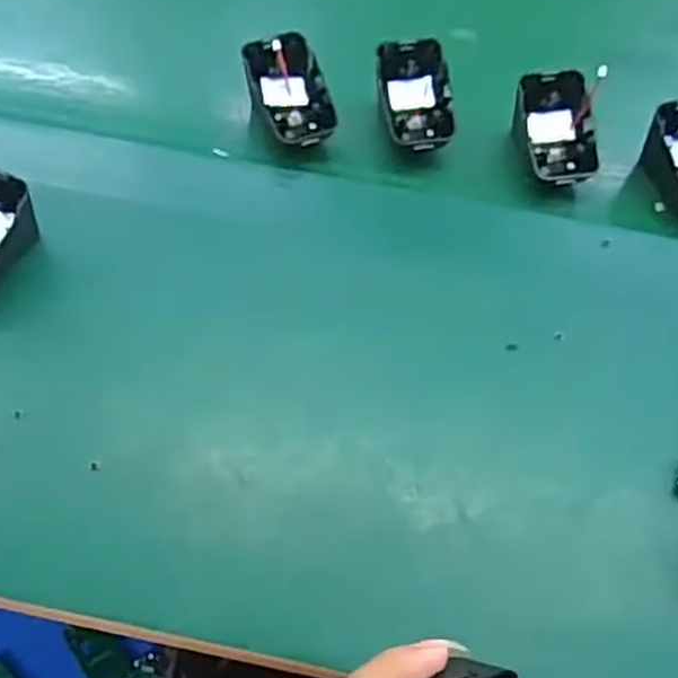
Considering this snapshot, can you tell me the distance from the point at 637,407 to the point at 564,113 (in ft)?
0.670

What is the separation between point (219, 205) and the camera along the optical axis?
1.614 feet

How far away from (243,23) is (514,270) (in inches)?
23.38

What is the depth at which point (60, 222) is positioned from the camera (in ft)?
1.546

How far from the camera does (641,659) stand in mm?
375

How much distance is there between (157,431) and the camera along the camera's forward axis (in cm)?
42.2

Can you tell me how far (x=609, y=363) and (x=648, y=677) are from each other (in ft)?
0.555

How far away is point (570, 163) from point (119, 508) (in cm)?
34.8

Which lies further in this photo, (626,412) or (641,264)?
(641,264)

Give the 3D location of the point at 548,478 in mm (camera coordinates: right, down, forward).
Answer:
(109, 77, 418)

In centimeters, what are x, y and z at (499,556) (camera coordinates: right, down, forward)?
(8.1, 11.4, 39.9)

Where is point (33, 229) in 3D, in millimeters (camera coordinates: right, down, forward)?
(-175, -57, 472)

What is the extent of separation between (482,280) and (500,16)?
239mm

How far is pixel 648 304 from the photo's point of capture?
0.480m

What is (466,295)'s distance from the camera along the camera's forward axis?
1.582 feet

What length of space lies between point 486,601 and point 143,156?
33.6 centimetres

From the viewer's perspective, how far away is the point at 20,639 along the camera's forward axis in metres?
0.555

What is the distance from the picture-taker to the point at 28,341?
44.1 cm

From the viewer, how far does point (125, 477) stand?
406mm
